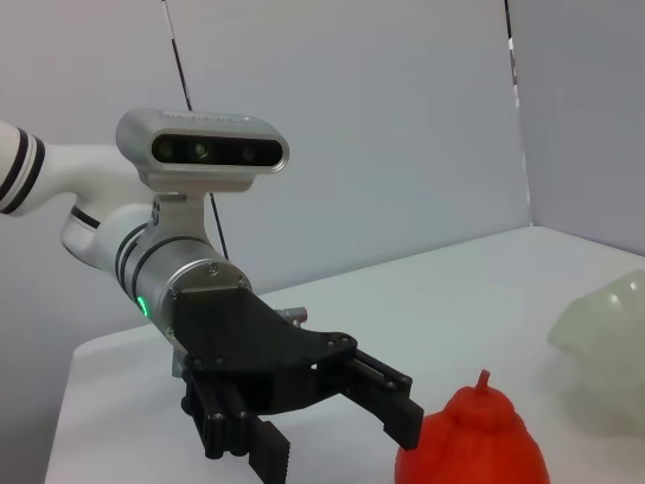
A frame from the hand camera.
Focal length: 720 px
Check whether the distance from the camera to the orange at (473, 465) exceeds 6.6in. yes
Please report the distance between the lens and the spot at (108, 356). A rough figure will do. Roughly 30in from the viewpoint.
So how far away from us is the spot at (512, 225) in this picture? A rough figure will do. Depth: 37in.
If you stretched a string from the spot at (608, 192) straight to the orange at (473, 465), how long would it be? A rough figure will do. Roughly 20in.
What's the range from the camera to the spot at (608, 192)? A rough figure will do. 31in.
At what distance from the camera does the spot at (474, 70) appear? A rough figure will do. 35in from the camera.
From the spot at (493, 87), how far is the spot at (512, 225)? A rough figure will do. ~7in
The spot at (493, 87) is how far from the camera? A rough figure will do. Depth: 35in.
